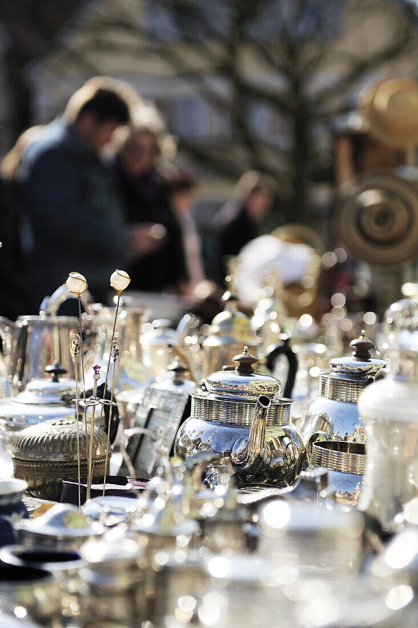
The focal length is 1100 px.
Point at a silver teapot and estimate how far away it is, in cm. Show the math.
Position in the image: (244, 426)
Edge pixels: (205, 382), (294, 481)
Apparent size = √((294 - 205)² + (481 - 382)²) = 133 px
Actual size ≈ 15.2 cm
Distance = focal length × actual size / apparent size = 1100 × 15.2 / 133 = 125.7 cm
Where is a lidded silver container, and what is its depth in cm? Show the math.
Position in the image: (341, 397)
Edge pixels: (309, 456), (369, 340)
Apparent size = √((369 - 309)² + (456 - 340)²) = 131 px
Actual size ≈ 15.6 cm
Distance = focal length × actual size / apparent size = 1100 × 15.6 / 131 = 131.0 cm
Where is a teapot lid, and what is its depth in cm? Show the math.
Position in the image: (242, 381)
Edge pixels: (205, 380), (280, 382)
Apparent size = √((280 - 205)² + (382 - 380)²) = 75 px
Actual size ≈ 8.5 cm
Distance = focal length × actual size / apparent size = 1100 × 8.5 / 75 = 124.7 cm
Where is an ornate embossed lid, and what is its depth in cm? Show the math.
Position in the image: (55, 441)
Edge pixels: (12, 445), (107, 440)
Apparent size = √((107 - 12)² + (445 - 440)²) = 95 px
Actual size ≈ 11.1 cm
Distance = focal length × actual size / apparent size = 1100 × 11.1 / 95 = 128.5 cm
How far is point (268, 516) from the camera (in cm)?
95.2
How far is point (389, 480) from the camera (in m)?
1.038
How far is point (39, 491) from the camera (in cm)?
130.3
